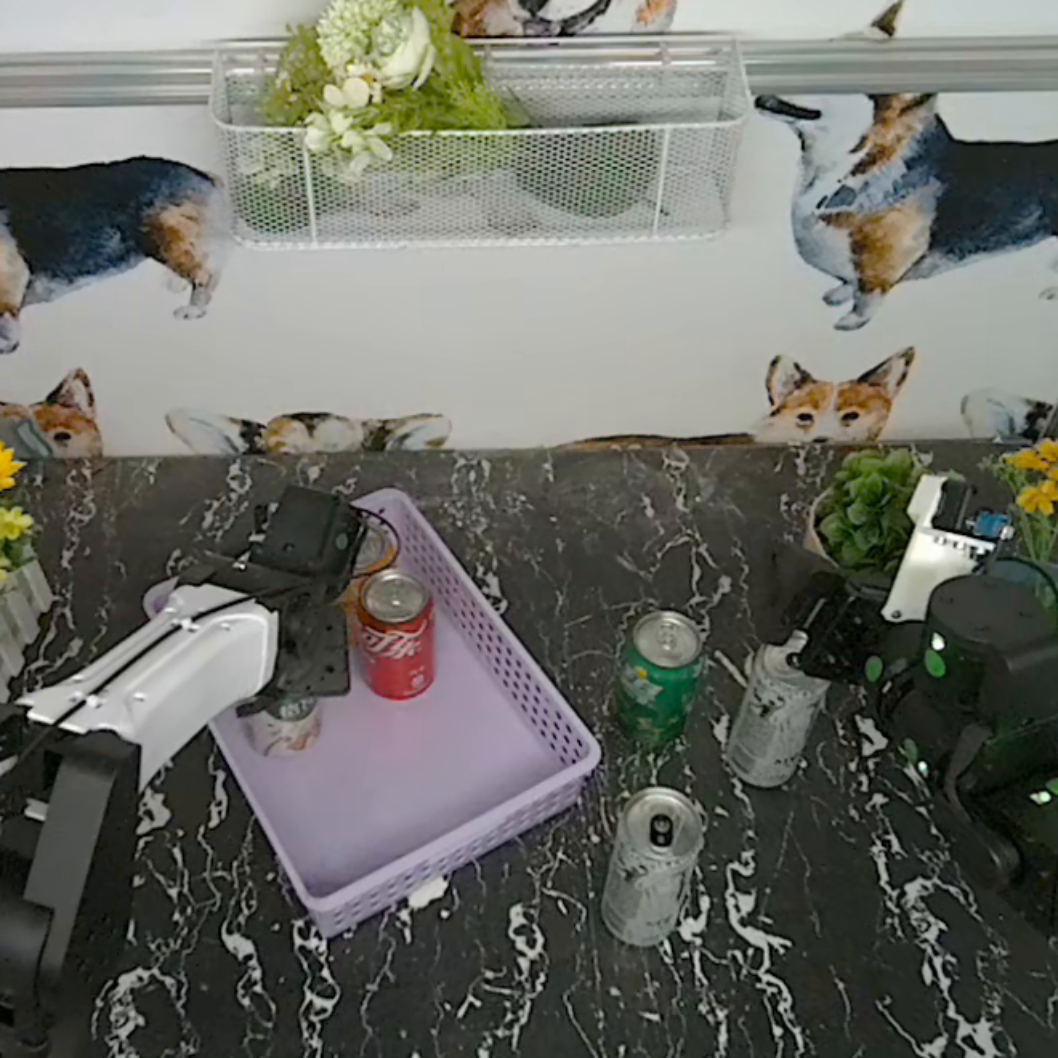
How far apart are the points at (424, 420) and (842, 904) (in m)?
0.622
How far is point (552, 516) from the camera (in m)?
1.197
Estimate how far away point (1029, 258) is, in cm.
110.7
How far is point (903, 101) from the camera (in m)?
0.996
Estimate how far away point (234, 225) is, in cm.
94.2
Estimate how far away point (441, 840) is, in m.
0.880
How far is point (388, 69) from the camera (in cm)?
78.7
